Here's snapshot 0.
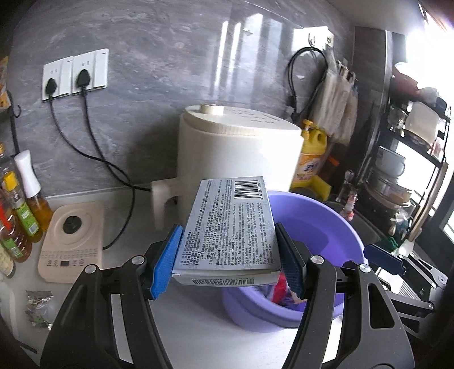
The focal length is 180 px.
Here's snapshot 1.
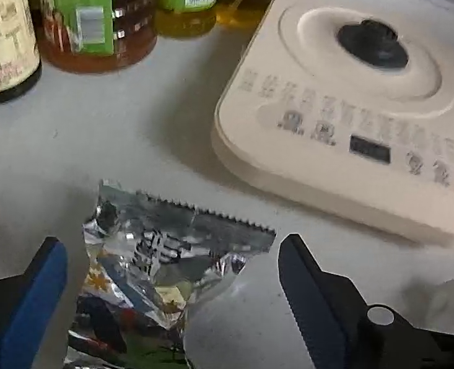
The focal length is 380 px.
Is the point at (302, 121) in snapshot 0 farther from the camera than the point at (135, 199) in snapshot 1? yes
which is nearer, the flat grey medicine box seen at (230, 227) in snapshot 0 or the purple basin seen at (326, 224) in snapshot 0 the flat grey medicine box
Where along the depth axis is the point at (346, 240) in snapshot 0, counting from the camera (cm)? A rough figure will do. approximately 20 centimeters
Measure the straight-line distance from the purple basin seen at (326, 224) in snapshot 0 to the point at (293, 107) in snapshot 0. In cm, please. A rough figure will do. approximately 38 centimeters
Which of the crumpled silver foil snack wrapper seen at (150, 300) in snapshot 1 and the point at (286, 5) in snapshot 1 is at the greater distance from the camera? the point at (286, 5) in snapshot 1
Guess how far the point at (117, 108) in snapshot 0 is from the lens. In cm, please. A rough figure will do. approximately 30 centimeters
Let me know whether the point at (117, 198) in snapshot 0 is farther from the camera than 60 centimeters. no
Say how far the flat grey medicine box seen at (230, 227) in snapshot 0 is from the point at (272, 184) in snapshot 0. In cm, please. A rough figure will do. approximately 17 centimeters
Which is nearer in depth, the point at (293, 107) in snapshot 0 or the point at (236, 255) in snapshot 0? the point at (236, 255) in snapshot 0
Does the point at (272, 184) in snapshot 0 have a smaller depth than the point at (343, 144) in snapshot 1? no
